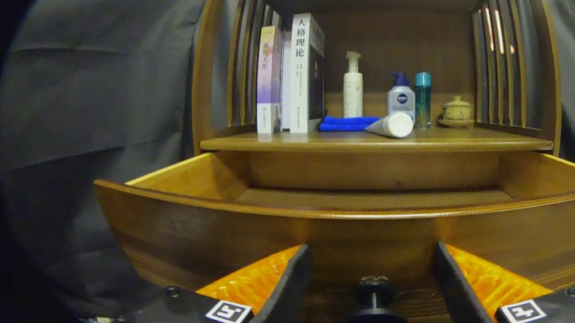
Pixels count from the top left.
Length of the straight line joining the table located at (x=371, y=141) and pixel (x=456, y=107)?
=> About 12.3in
What distance separates pixel (x=403, y=201) from pixel (x=249, y=59)?
=> About 17.4in
For this image, determine the depth of the table located at (x=371, y=141).
=> About 12.6in
Range to pixel (x=382, y=135)?
=> About 14.8in
